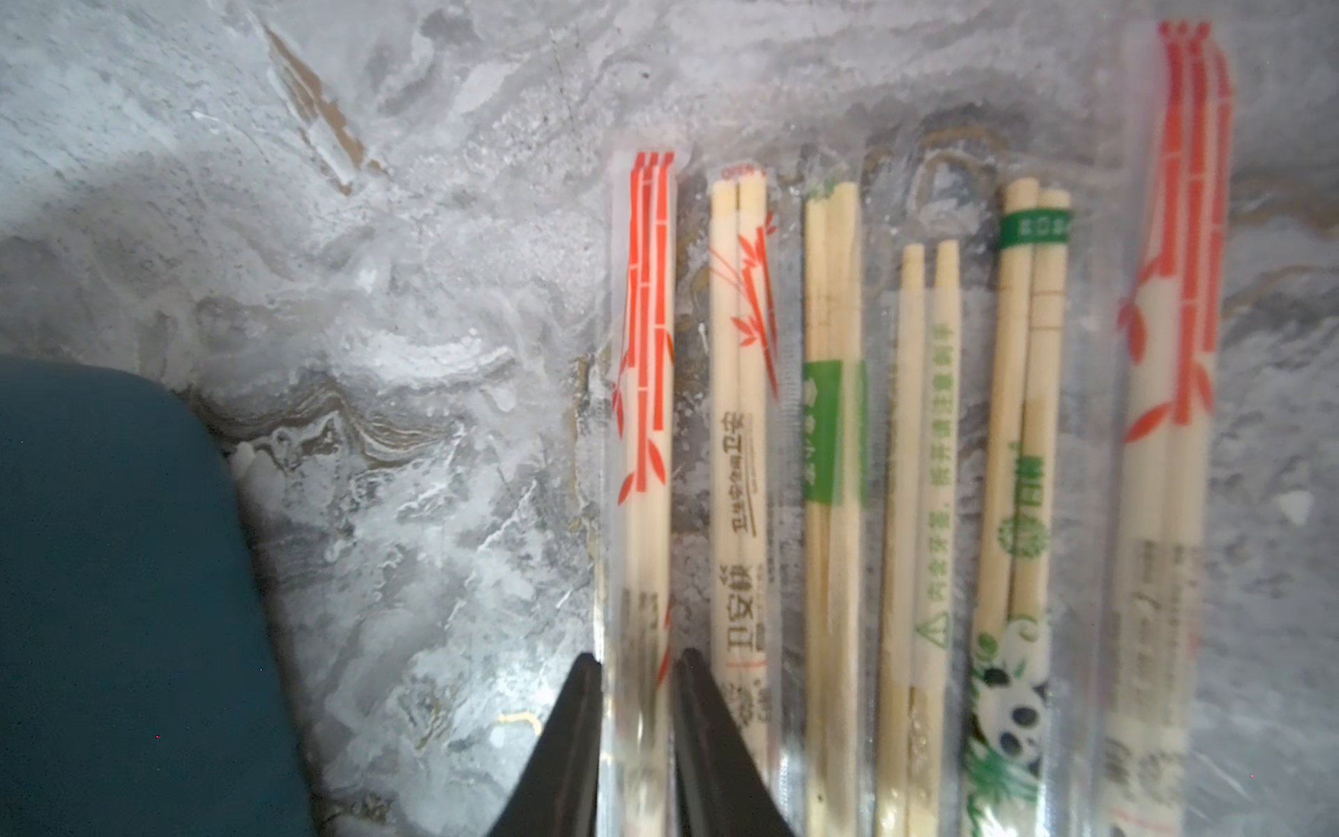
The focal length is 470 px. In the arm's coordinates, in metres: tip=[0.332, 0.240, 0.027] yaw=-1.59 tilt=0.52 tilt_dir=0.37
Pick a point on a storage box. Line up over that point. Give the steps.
Storage box: at (109, 579)
Going straight down, the gripper lands at: (657, 654)
Offset right in the picture ≈ -0.110 m
Offset up in the picture ≈ 0.018 m
Picture right, in the arm's axes = (cos(yaw), sin(yaw)) = (cos(-1.59), sin(-1.59)) = (-0.019, -1.000)
Picture up, in the arm's axes = (-sin(yaw), cos(yaw)) = (1.000, -0.019)
Move = offset right * picture right + offset up * picture up = -0.110 * (-0.019, -1.000) + 0.018 * (1.000, -0.019) = (0.020, 0.110) m
New position = tip + move = (0.332, 0.240) + (0.020, 0.110) = (0.352, 0.350) m
Length of the move = sqrt(0.020^2 + 0.110^2) = 0.112 m
Lined up before the move (within 0.02 m)? 0.112 >= 0.02, so no
